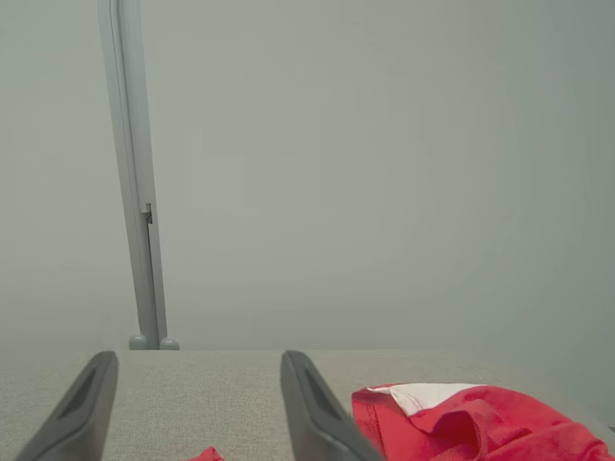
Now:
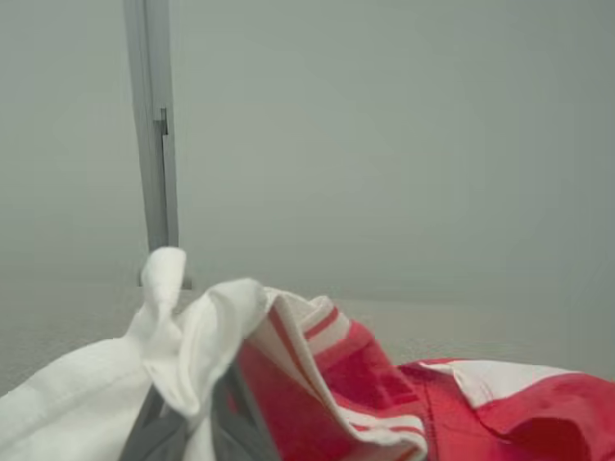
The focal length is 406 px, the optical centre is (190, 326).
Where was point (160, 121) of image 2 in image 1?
[146, 213]
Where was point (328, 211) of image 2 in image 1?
[293, 279]
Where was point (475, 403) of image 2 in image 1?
[408, 412]
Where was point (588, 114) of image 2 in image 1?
[491, 189]
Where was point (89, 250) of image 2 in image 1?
[84, 323]
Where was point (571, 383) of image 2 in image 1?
[478, 392]
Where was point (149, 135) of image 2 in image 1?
[136, 224]
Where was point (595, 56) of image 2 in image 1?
[488, 146]
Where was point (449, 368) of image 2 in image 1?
[387, 390]
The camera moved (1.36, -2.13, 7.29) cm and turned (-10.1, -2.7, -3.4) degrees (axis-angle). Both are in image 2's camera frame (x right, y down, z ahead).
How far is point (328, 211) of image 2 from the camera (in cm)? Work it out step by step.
Same point in image 1: (293, 279)
Lens distortion: small
Without the rotation = (293, 279) rotated by (10.1, 2.7, 3.4) degrees = (323, 210)
Parallax in x = 323 - 328 = -5 px, too small to triangulate
Estimated depth ~ 62.2 cm
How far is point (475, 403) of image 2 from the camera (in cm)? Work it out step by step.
Same point in image 1: (408, 412)
Lens distortion: small
Without the rotation = (408, 412) rotated by (10.1, 2.7, 3.4) degrees = (424, 354)
Parallax in x = 424 - 475 = -51 px
Pixels from centre = 424 - 190 = 234 px
Depth = (focal length * move right - pixels from centre * move ahead) / parallax = (406 * 1.36 - 234 * 7.29) / (-51) = (552.16 - 1705.86) / (-51) = -1153.7 / (-51) = 22.6 cm
